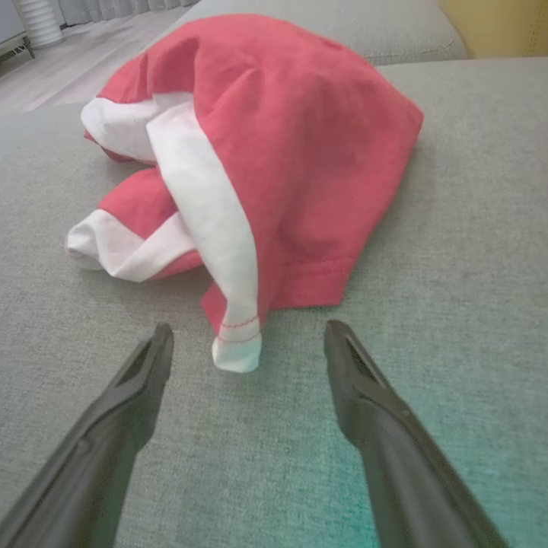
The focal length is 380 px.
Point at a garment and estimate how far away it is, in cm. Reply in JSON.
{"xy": [270, 126], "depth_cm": 12.6}
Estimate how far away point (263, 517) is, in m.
0.12
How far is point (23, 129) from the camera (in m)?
0.36
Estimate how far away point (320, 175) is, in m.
0.15
